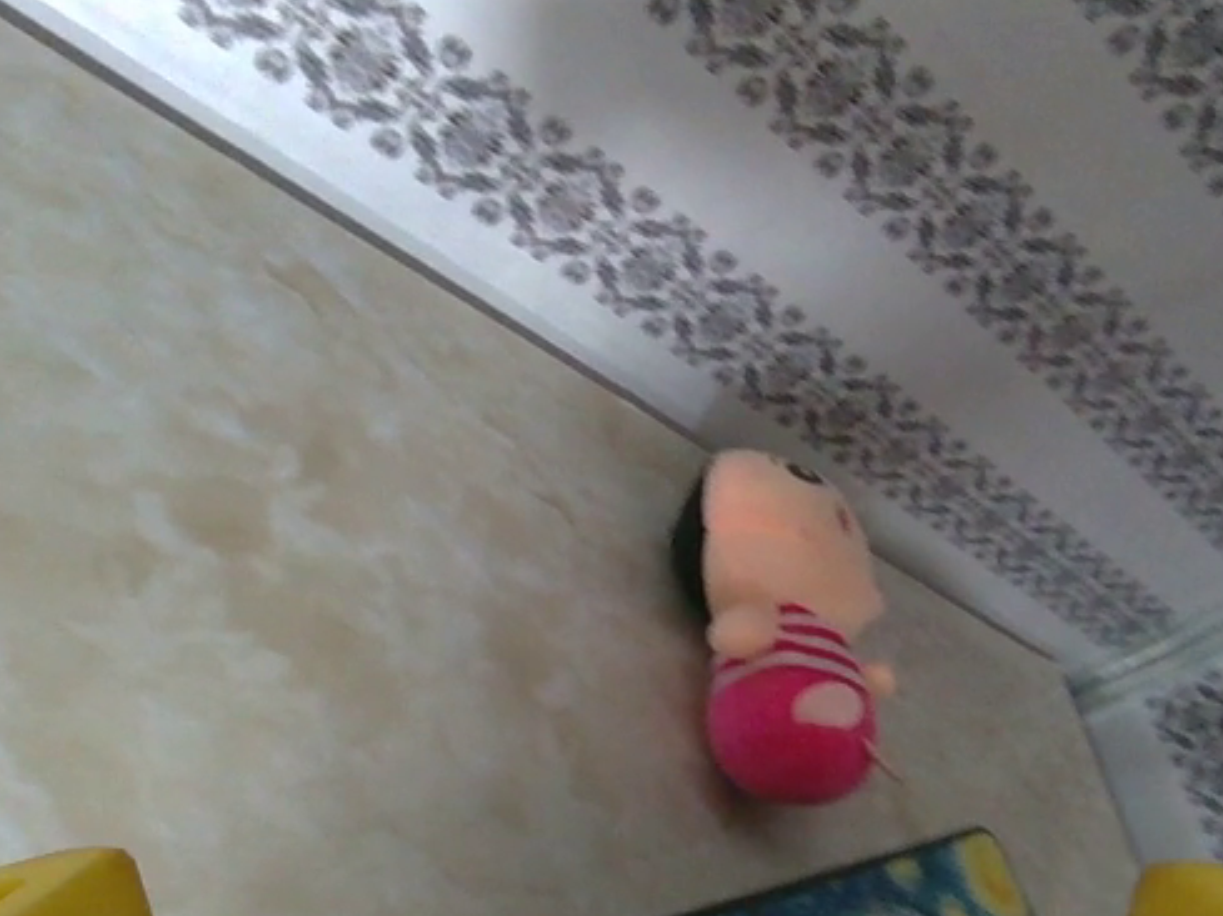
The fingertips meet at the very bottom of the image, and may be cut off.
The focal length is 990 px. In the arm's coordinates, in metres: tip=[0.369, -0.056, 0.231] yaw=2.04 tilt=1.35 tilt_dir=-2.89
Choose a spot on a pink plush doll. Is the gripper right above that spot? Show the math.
Pink plush doll: at (784, 641)
Where the gripper would land: below the picture
Offset right in the picture ~ 0.228 m
Offset up in the picture ~ 0.255 m
Picture right, in the arm's axes = (cos(yaw), sin(yaw)) = (cos(2.04), sin(2.04)) = (-0.452, 0.892)
Picture up, in the arm's axes = (-sin(yaw), cos(yaw)) = (-0.892, -0.452)
Move = offset right * picture right + offset up * picture up = 0.228 * (-0.452, 0.892) + 0.255 * (-0.892, -0.452) = (-0.331, 0.088) m
New position = tip + move = (0.369, -0.056) + (-0.331, 0.088) = (0.038, 0.032) m
Distance to move = sqrt((-0.331)**2 + 0.088**2) = 0.342 m
Lined up (within 0.02 m)? 0.342 >= 0.02, so no
